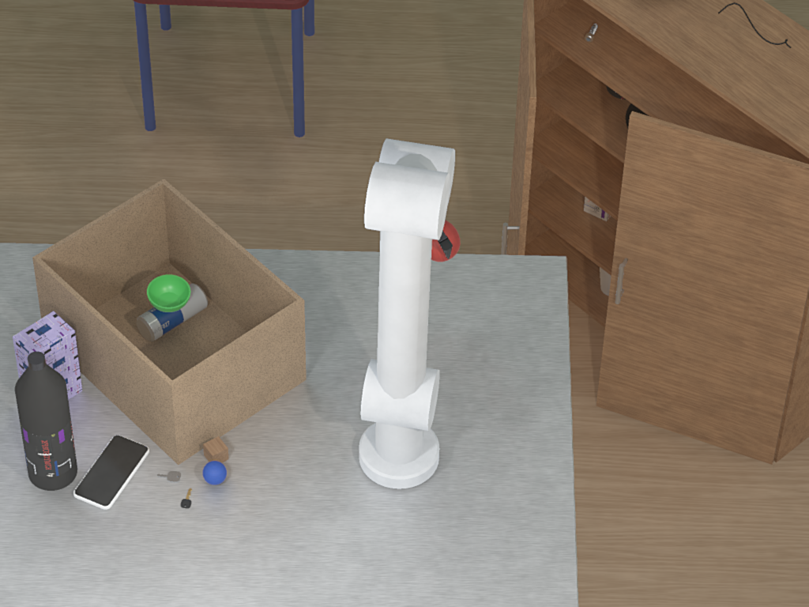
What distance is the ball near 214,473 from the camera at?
Roughly 4.37 m.
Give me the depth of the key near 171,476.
4.40 m from the camera.
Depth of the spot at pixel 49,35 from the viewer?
About 6.54 m from the camera.
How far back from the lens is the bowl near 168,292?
4.62 m.
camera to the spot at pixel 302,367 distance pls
Approximately 4.53 m.
